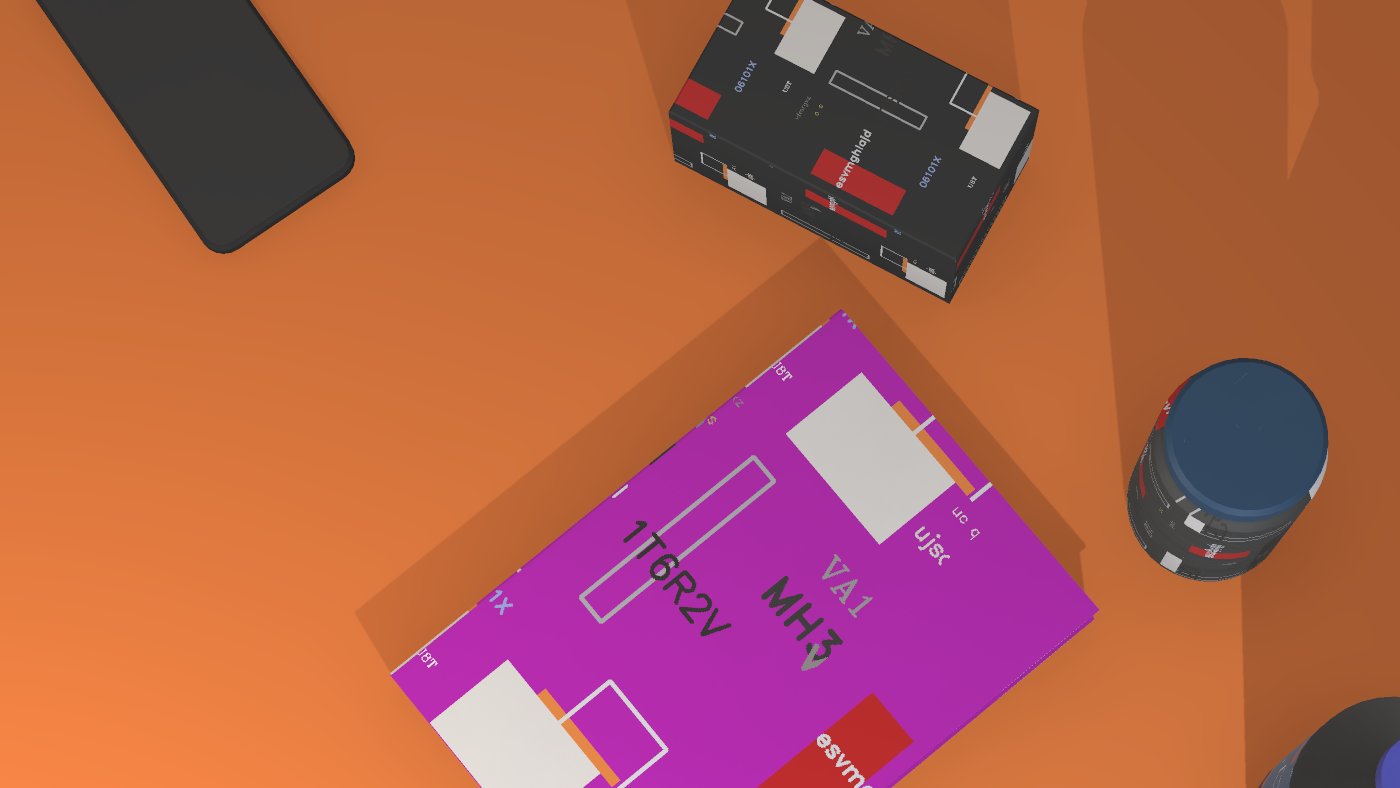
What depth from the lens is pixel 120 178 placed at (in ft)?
4.787

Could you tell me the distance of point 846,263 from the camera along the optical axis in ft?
4.735

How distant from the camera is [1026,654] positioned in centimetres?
138.4

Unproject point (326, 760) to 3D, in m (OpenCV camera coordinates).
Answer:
(-0.146, 0.143, 1.407)

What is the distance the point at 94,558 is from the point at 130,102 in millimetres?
186

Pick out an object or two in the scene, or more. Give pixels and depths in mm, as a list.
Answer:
- jar (1227,469): 1282 mm
- box (853,136): 1381 mm

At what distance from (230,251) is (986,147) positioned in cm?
30.8

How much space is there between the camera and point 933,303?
4.721 ft

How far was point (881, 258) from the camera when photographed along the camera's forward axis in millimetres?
1426

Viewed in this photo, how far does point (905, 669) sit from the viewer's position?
4.539ft

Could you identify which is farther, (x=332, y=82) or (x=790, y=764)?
(x=332, y=82)

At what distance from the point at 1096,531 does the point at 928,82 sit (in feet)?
0.622

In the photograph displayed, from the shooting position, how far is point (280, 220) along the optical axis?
145.1 cm

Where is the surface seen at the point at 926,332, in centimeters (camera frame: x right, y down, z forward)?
(9.0, -2.5, 143.6)

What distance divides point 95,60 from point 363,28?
0.109m

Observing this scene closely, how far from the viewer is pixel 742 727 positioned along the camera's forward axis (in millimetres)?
1381
